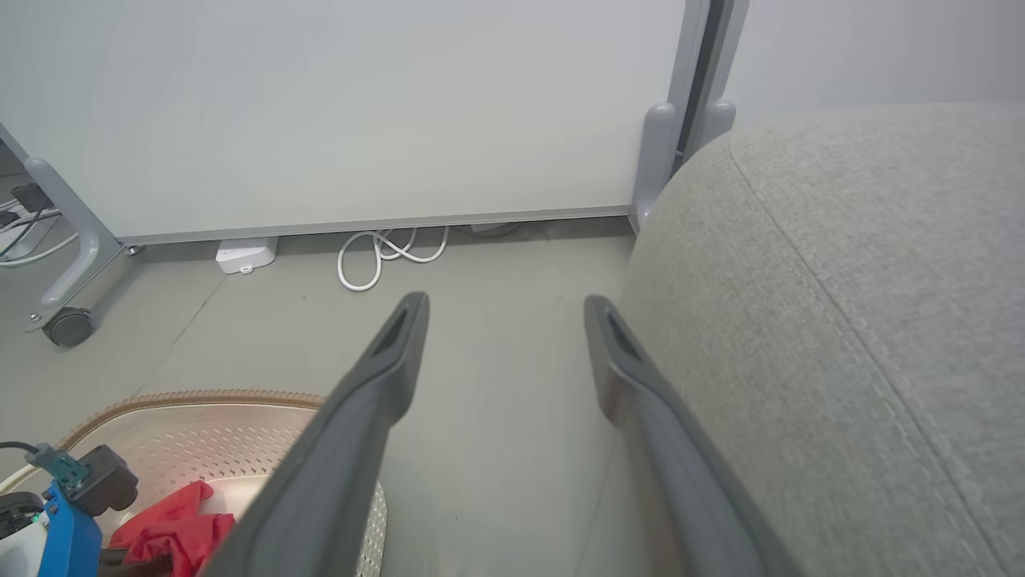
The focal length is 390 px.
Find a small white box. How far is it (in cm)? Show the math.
Location: (246, 256)
Edge pixels: (215, 258), (275, 254)
Apparent size = √((275 - 215)² + (258 - 254)²) = 60 px
Physical size ≈ 10.2 cm
Distance from the camera = focal length · physical size / apparent size = 390 · 10.2 / 60 = 66.3 cm
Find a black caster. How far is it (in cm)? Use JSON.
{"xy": [69, 326], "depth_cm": 59.2}
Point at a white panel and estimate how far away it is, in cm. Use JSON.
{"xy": [361, 105], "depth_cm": 51.9}
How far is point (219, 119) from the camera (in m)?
0.529
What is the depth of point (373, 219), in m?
0.651
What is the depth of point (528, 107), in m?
0.523
